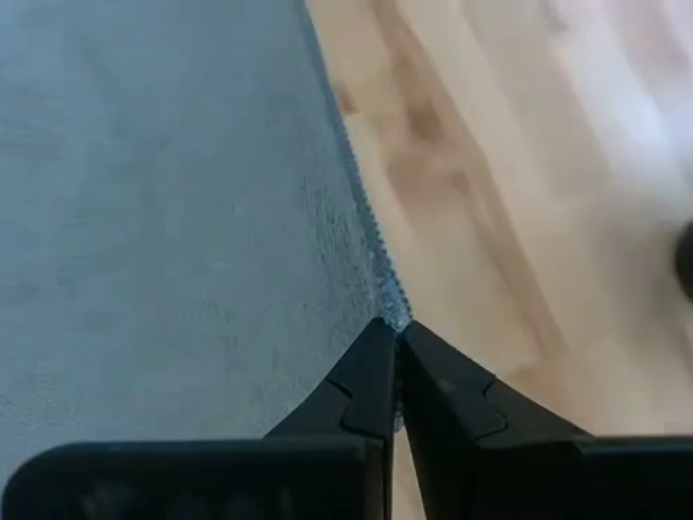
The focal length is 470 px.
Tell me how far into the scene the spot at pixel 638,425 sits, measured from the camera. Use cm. The spot at pixel 638,425 sits about 26.5 centimetres away.
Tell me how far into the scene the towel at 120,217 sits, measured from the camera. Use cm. The towel at 120,217 sits about 25.8 centimetres away.
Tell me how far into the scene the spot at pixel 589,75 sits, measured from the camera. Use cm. The spot at pixel 589,75 sits about 29.0 centimetres away.
